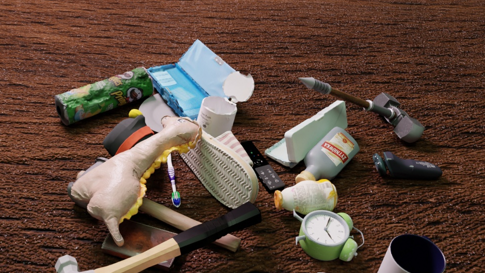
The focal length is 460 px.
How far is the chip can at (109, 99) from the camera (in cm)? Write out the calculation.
Opposite edges: (56, 111), (149, 78)
Physical size across the line of sight ≈ 22.8 cm
Size in pixels = √((149 - 56)² + (111 - 78)²) = 99 px
Distance from the camera = focal length · physical size / size in pixels = 460 · 22.8 / 99 = 105.9 cm
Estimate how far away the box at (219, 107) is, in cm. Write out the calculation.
Opposite edges: (242, 73), (206, 132)
Physical size across the line of sight ≈ 14.4 cm
Size in pixels = √((242 - 206)² + (132 - 73)²) = 69 px
Distance from the camera = focal length · physical size / size in pixels = 460 · 14.4 / 69 = 96.0 cm
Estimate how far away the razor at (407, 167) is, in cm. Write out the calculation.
Opposite edges: (373, 161), (442, 172)
Physical size across the line of sight ≈ 14.0 cm
Size in pixels = √((442 - 373)² + (172 - 161)²) = 70 px
Distance from the camera = focal length · physical size / size in pixels = 460 · 14.0 / 70 = 92.0 cm
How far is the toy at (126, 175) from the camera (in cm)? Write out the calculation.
Opposite edges: (197, 123), (113, 238)
Physical size across the line of sight ≈ 24.8 cm
Size in pixels = √((197 - 113)² + (238 - 123)²) = 142 px
Distance from the camera = focal length · physical size / size in pixels = 460 · 24.8 / 142 = 80.3 cm
